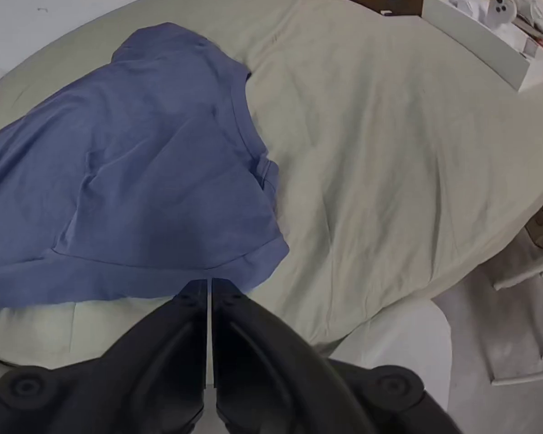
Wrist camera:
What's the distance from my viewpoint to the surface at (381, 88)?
About 29.2 cm
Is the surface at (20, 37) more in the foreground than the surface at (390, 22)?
No
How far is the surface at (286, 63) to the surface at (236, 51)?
About 9.5 cm
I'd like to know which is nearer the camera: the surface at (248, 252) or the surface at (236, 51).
The surface at (248, 252)
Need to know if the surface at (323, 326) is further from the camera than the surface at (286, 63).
No
